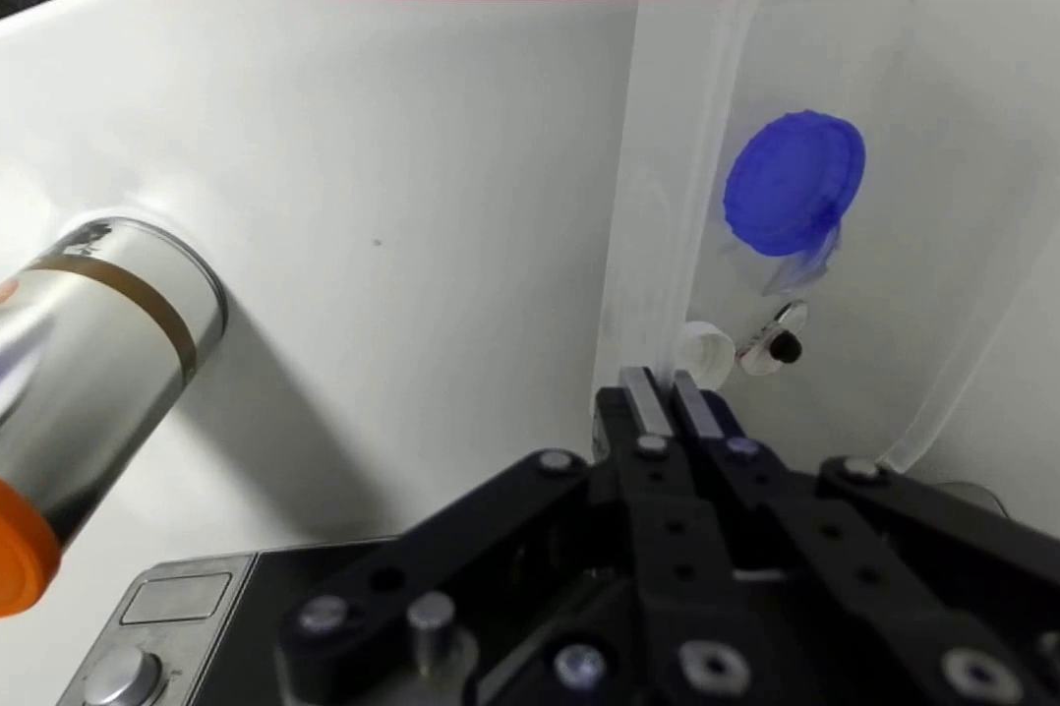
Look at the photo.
Give your best guess for how wide the blue round lid at [795, 182] is. In metres, please.
Answer: 0.042 meters
distance from camera to the blue round lid at [795, 182]? In metres, please.
Answer: 0.223 meters
